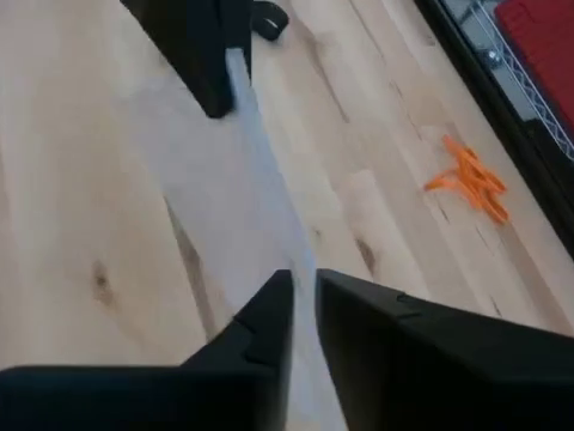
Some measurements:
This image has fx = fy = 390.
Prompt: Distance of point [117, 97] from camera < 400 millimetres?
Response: yes

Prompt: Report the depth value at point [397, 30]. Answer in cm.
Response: 44.3 centimetres

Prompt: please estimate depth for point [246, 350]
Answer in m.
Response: 0.061 metres

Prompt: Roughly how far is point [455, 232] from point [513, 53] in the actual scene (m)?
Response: 1.132 metres

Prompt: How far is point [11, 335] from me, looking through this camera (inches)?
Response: 7.7 inches

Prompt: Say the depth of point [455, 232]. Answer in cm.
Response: 34.5 centimetres

